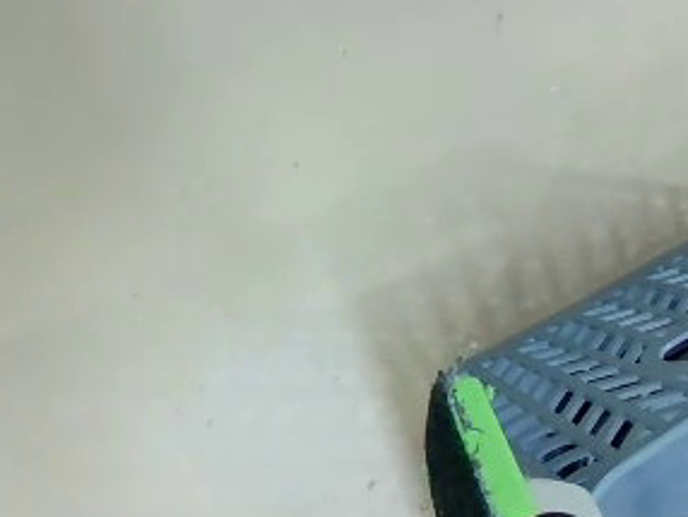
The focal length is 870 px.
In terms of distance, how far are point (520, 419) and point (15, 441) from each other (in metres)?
0.177

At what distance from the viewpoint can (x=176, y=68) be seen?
291 millimetres

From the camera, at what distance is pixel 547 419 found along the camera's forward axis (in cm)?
27.2

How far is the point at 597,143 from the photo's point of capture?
0.346 m

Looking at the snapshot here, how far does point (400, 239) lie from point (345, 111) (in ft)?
0.171

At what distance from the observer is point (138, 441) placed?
310 mm

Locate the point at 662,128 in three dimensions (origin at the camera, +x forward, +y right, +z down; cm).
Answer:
(35.5, 13.8, -5.2)

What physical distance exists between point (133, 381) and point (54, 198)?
0.236 ft

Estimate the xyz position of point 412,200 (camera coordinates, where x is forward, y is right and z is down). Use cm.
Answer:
(32.5, 2.6, -2.1)

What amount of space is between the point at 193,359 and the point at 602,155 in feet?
0.599

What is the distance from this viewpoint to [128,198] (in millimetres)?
294

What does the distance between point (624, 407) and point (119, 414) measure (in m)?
0.174

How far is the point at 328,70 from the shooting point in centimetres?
30.8

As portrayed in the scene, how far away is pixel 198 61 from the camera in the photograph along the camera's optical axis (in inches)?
11.55

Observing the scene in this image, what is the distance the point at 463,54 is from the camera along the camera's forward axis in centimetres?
32.2

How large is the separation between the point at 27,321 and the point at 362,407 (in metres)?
0.130

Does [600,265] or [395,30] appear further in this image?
[600,265]

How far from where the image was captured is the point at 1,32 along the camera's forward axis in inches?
10.68

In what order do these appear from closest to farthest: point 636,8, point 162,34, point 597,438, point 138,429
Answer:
point 597,438 → point 162,34 → point 138,429 → point 636,8

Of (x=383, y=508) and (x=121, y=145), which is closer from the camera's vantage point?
(x=121, y=145)

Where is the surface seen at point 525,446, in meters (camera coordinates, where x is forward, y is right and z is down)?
(0.262, 0.057, 0.058)

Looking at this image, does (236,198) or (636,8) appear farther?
(636,8)

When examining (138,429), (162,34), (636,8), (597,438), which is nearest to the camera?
(597,438)
